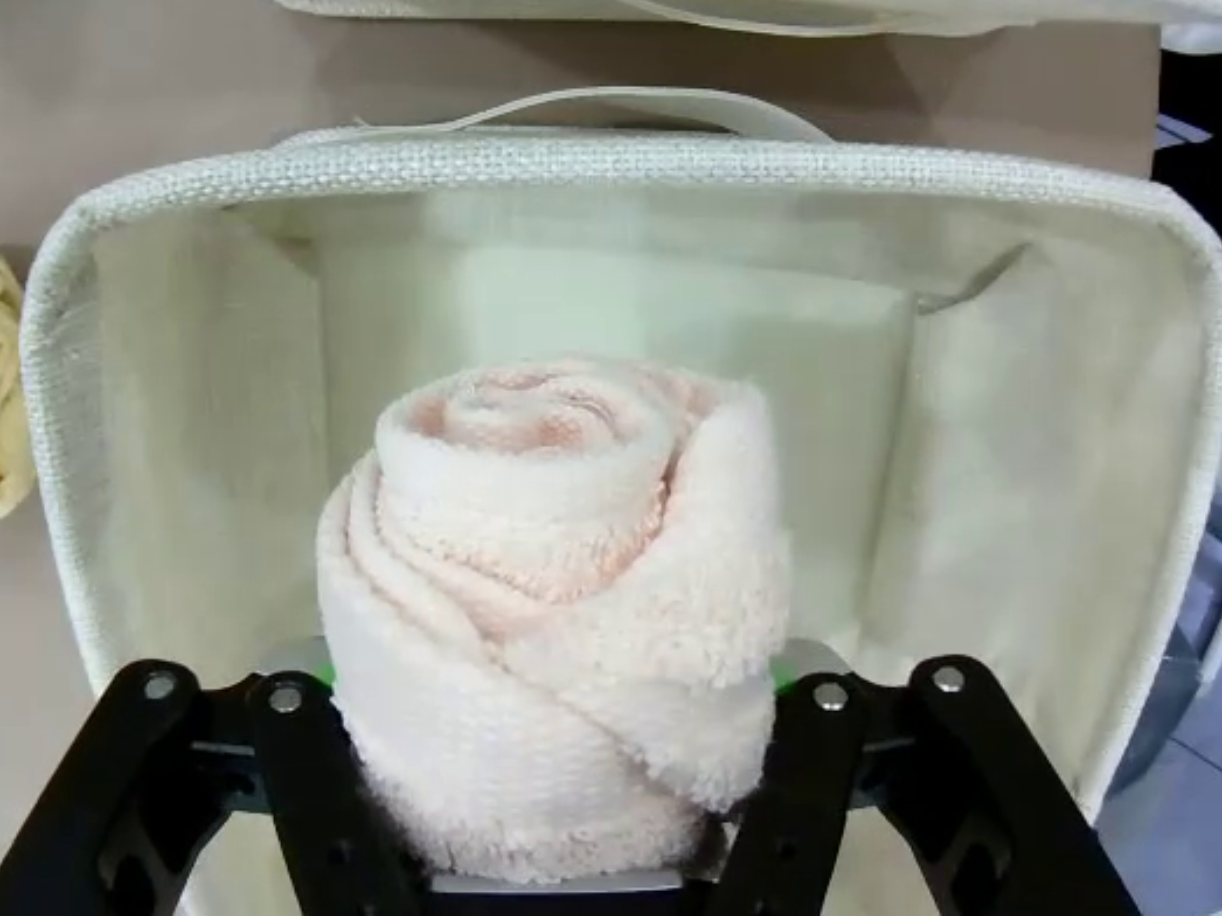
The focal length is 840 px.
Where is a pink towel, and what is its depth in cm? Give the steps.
Location: (552, 552)
Edges: (331, 650), (785, 589)
Apparent size = √((785 - 331)² + (650 - 589)²) = 458 px
Real size ≈ 5.5 cm
Distance from the camera = focal length × real size / apparent size = 840 × 5.5 / 458 = 10.1 cm
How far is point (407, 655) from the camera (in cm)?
8.8
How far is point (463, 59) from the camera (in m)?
0.22
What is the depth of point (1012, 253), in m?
0.20
